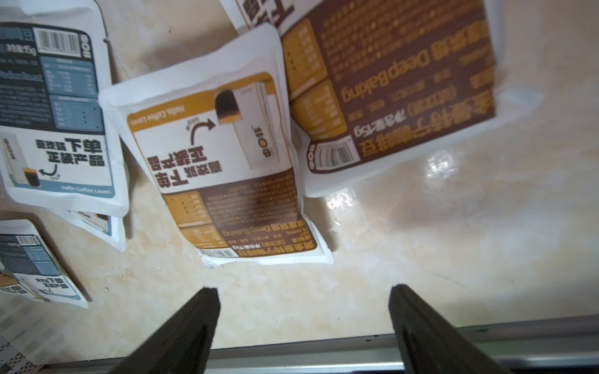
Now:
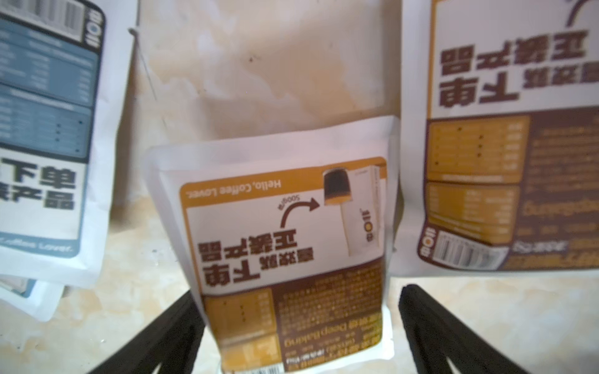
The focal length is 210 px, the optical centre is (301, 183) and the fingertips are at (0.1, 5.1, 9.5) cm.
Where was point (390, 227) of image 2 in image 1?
[290, 144]
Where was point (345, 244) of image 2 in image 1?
[245, 159]
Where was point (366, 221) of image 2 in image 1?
[260, 138]
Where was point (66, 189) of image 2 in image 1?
[97, 153]
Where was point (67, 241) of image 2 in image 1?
[107, 187]
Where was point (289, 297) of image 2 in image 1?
[212, 199]
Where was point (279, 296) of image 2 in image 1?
[205, 198]
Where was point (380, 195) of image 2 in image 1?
[269, 111]
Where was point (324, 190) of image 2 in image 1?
[216, 111]
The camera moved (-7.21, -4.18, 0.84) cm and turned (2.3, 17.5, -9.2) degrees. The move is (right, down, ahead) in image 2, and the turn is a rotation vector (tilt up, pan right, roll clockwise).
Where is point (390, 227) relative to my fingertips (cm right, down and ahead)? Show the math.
Match in image 1: (290, 144)
Lens distortion: small
Without the rotation = (290, 144) rotated by (-2.3, -17.5, 9.2) degrees = (229, 144)
Parallax in x = 229 − 390 = -161 px
Pixels from centre = 229 − 301 = -72 px
Depth = (focal length × move right − pixels from centre × move ahead) / parallax = (210 × (-7.21) − (-72) × 0.84) / (-161) = (-1514.1 − (-60.48)) / (-161) = -1453.62 / (-161) = 9.0 cm
Right of the camera = (x − centre x) × depth / focal length = (390 − 301) × 9.0 / 210 = 3.8 cm
Down from the camera = (y − centre y) × depth / focal length = (227 − 183) × 9.0 / 210 = 1.9 cm
Offset = (right, down, depth) − fingertips = (3.8, 1.9, 9.0) − (0.1, 5.1, 9.5) = (3.7, -3.2, -0.5) cm
Would closing now pinch that exact spot? no
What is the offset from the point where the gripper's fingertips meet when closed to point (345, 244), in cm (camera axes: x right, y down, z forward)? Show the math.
Match in image 1: (245, 159)
Lens distortion: small
Without the rotation = (245, 159) rotated by (-2.3, -17.5, 9.2) degrees = (173, 149)
Parallax in x = 173 − 345 = -172 px
Pixels from centre = 173 − 301 = -128 px
Depth = (focal length × move right − pixels from centre × move ahead) / parallax = (210 × (-7.21) − (-128) × 0.84) / (-172) = (-1514.1 − (-107.52)) / (-172) = -1406.58 / (-172) = 8.2 cm
Right of the camera ≈ 1.7 cm
Down from the camera ≈ 2.2 cm
Offset = (right, down, depth) − fingertips = (1.7, 2.2, 8.2) − (0.1, 5.1, 9.5) = (1.6, -2.9, -1.3) cm
Would closing now pinch that exact spot? no
